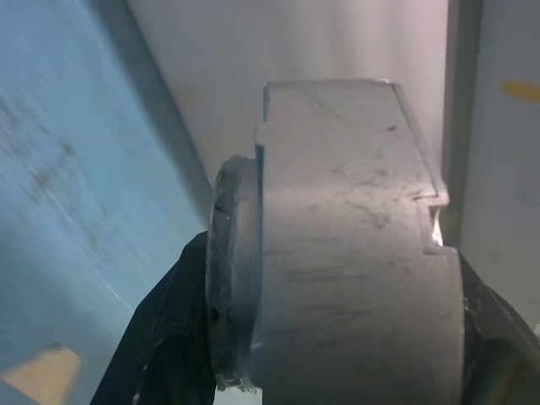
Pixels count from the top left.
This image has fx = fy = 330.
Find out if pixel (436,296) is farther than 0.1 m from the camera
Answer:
No.
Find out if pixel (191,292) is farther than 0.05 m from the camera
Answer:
Yes.
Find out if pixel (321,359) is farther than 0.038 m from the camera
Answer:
Yes.
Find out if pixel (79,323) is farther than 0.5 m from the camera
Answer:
No.
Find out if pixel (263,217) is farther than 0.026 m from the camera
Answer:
Yes.
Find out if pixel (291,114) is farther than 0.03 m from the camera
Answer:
Yes.
